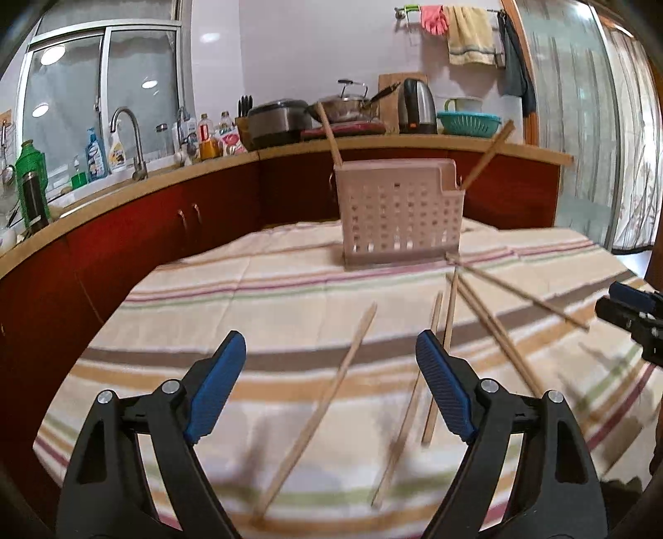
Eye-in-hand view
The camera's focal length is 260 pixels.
<question>Which has the larger depth value, the cloth-covered desk at column 248, row 290 or point column 336, row 355?
A: point column 336, row 355
B: the cloth-covered desk at column 248, row 290</question>
<answer>B</answer>
<question>Say the depth of point column 492, row 194.
A: 64.3 centimeters
B: 101.3 centimeters
C: 40.8 centimeters
D: 159.6 centimeters</question>
<answer>A</answer>
<question>What's the distance from my viewpoint to point column 548, row 303?
A: 13.1 centimeters
B: 23.5 centimeters</question>
<answer>B</answer>
<question>Checking: how far is point column 202, row 247 from my camera right now?
A: 78.2 centimeters
B: 44.2 centimeters</question>
<answer>A</answer>
<question>From this vantage point, how far off is point column 217, row 381?
A: 12.2 centimeters
B: 8.1 centimeters</question>
<answer>B</answer>
<question>Camera distance of point column 470, row 333?
A: 68.1 centimeters
B: 39.7 centimeters
C: 23.1 centimeters</question>
<answer>C</answer>
<question>Let me know the depth of point column 252, row 476.
A: 101.3 centimeters
B: 25.6 centimeters
C: 50.9 centimeters
D: 12.9 centimeters</question>
<answer>D</answer>
